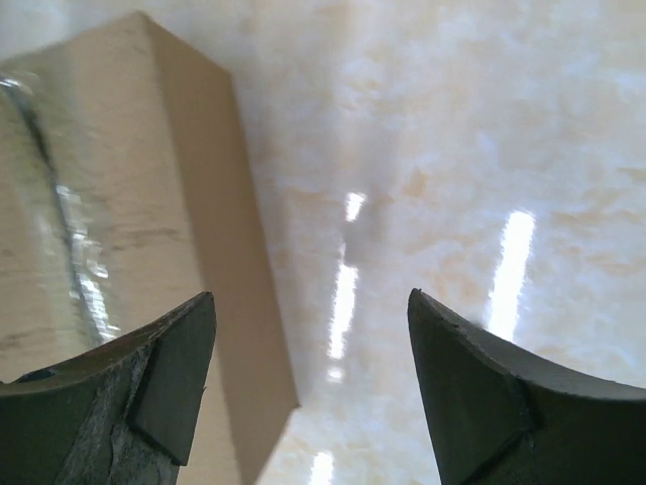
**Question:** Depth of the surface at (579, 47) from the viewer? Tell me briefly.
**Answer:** The surface at (579, 47) appears at a camera distance of 0.245 metres.

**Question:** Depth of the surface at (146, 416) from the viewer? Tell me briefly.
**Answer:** The surface at (146, 416) appears at a camera distance of 0.089 metres.

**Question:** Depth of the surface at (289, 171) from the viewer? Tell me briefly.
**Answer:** The surface at (289, 171) appears at a camera distance of 0.297 metres.

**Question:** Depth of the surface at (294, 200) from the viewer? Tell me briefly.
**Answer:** The surface at (294, 200) appears at a camera distance of 0.299 metres.

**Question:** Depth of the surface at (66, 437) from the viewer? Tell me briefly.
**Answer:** The surface at (66, 437) appears at a camera distance of 0.061 metres.

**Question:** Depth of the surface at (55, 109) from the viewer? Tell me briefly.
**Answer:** The surface at (55, 109) appears at a camera distance of 0.216 metres.

